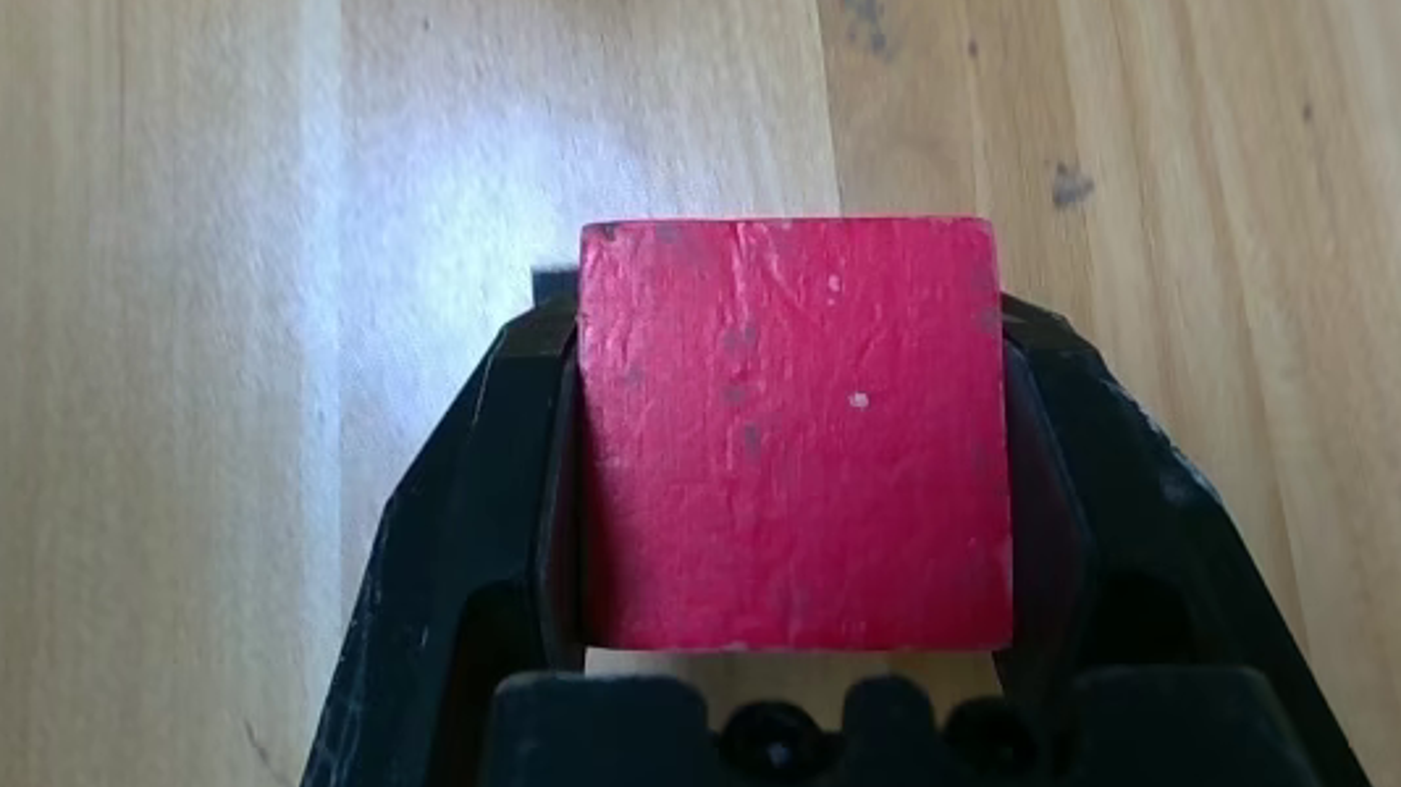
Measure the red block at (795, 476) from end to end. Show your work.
Physical size ≈ 4.2 cm
Opposite edges: (793, 222), (798, 647)
Apparent size = sqrt((798 - 793)^2 + (647 - 222)^2) = 425 px
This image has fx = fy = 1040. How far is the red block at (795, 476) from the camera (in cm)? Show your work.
Distance from the camera = focal length * physical size / apparent size = 1040 * 4.2 / 425 = 10.3 cm
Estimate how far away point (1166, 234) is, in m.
0.153
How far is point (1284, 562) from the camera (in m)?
0.140
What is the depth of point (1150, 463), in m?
0.090
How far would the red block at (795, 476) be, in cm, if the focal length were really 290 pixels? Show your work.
Distance from the camera = focal length * physical size / apparent size = 290 * 4.2 / 425 = 2.9 cm
